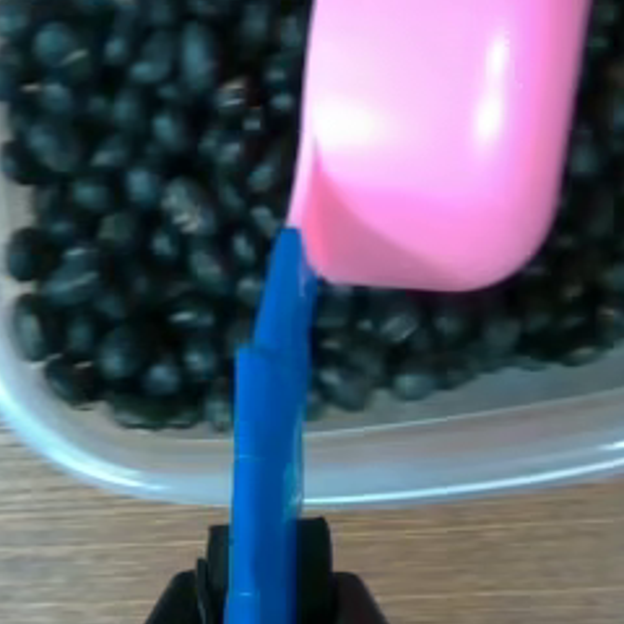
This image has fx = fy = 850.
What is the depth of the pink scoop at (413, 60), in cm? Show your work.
Real size ≈ 3.8 cm
Endpoints: (311, 45), (575, 86)
Size in pixels = sqrt((575 - 311)^2 + (86 - 45)^2) = 267 px
Depth = focal length * real size / size in pixels = 850 * 3.8 / 267 = 12.1 cm
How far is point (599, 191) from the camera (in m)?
0.17
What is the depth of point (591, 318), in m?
0.16
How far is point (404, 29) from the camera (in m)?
0.12
